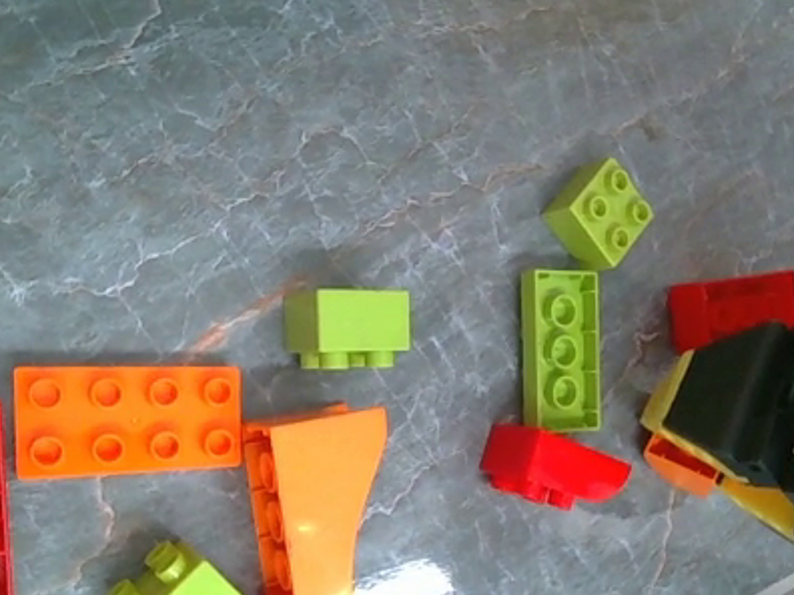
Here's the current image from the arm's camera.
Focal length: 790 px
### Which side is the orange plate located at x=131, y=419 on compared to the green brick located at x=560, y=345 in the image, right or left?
left

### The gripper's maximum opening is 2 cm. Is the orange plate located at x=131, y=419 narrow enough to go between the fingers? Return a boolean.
false

